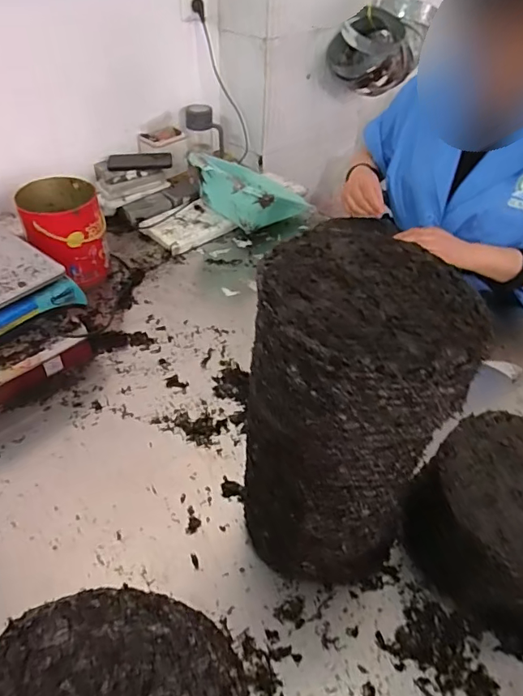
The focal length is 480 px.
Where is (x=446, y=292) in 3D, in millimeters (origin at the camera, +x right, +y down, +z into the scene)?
(165, -51, 432)

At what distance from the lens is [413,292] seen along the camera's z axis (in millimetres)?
430

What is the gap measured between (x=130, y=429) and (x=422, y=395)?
50.7cm

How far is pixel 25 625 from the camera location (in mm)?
317

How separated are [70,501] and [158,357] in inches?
11.56

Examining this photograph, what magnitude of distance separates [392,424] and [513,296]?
72.3 centimetres

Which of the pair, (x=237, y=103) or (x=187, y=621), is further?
(x=237, y=103)

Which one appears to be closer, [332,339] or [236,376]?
[332,339]

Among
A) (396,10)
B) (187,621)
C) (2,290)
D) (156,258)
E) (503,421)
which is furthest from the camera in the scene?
(396,10)

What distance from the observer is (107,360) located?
2.785ft

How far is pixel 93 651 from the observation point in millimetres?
327

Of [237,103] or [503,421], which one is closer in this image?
[503,421]

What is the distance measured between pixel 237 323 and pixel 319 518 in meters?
0.472

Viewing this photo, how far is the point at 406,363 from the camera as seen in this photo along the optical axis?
0.356 m

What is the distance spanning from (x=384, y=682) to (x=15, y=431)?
602 mm

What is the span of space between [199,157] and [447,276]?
0.765 m

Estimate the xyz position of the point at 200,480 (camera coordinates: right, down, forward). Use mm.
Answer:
(-88, 188, 689)

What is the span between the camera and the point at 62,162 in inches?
47.67

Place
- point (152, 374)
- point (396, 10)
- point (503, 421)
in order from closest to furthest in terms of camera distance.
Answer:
point (503, 421) → point (152, 374) → point (396, 10)

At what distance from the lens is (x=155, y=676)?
333mm

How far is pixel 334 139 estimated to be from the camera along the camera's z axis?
4.567ft

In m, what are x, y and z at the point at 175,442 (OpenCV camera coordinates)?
(-0.133, 0.145, 0.735)

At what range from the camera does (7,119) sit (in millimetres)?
1084
